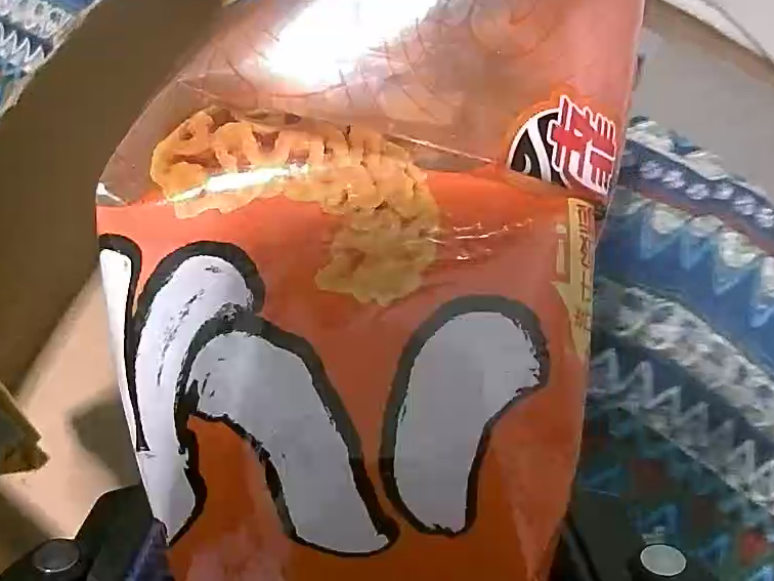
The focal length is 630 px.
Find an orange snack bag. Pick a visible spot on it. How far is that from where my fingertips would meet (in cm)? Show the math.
Where the fingertips would meet: at (365, 454), depth ≈ 12.9 cm
Orange snack bag: at (348, 214), depth ≈ 7.4 cm
Forward = object depth - fingertip depth = 7.4 - 12.9 = -5.5 cm
Right of the fingertips ≈ -0.2 cm
Down from the fingertips ≈ -4.4 cm
Total distance = sqrt(forward^2 + right^2 + down^2) = sqrt((-5.5)^2 + (-0.2)^2 + (-4.4)^2) = 7.0 cm
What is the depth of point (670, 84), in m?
0.762
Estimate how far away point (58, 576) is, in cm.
6.8
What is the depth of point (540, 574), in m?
0.067
